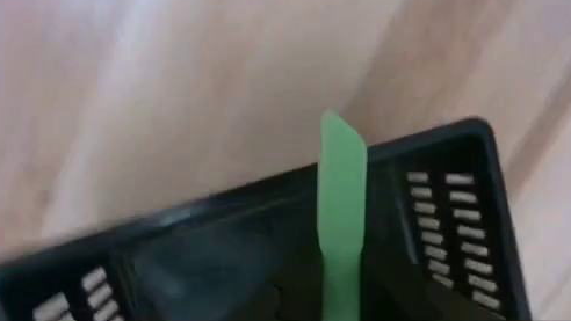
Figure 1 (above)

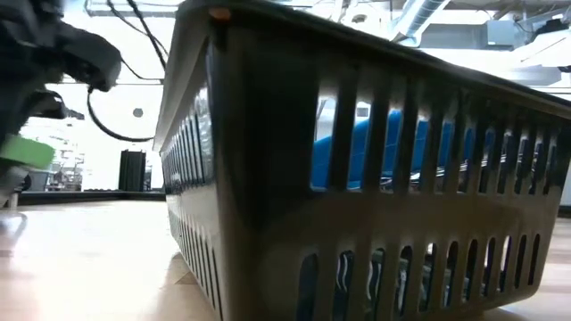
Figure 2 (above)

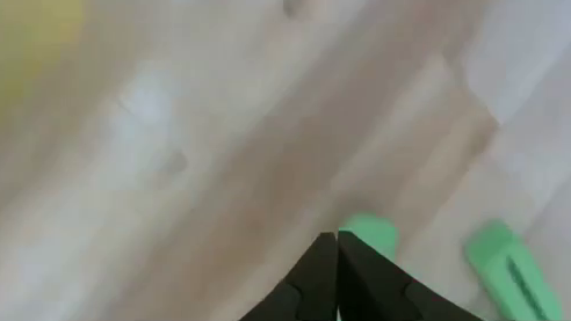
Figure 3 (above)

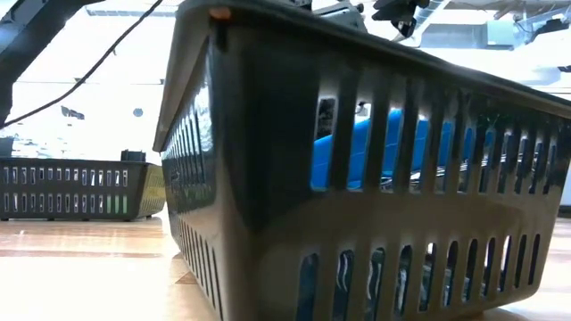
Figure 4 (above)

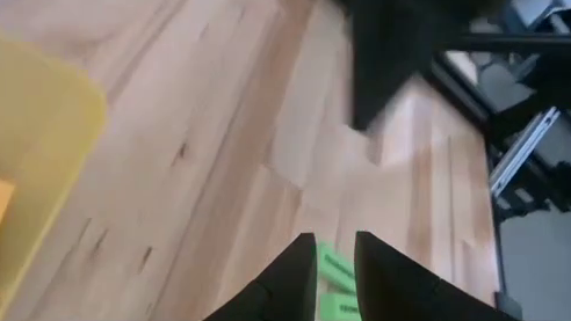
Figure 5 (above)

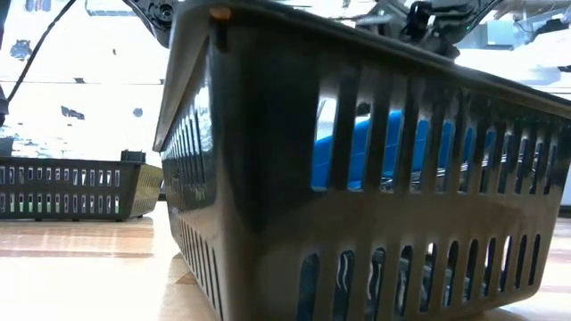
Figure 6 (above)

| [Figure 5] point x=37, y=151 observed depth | 19 centimetres. |
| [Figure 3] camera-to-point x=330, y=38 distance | 15 centimetres. |
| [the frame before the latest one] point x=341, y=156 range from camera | 37 centimetres. |
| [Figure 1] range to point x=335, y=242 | 9 centimetres. |
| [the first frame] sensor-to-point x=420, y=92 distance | 17 centimetres. |
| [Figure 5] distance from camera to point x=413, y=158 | 45 centimetres. |
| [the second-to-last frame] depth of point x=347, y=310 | 29 centimetres. |
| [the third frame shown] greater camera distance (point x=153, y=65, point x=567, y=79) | Point x=567, y=79. |
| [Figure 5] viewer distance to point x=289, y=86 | 37 centimetres. |
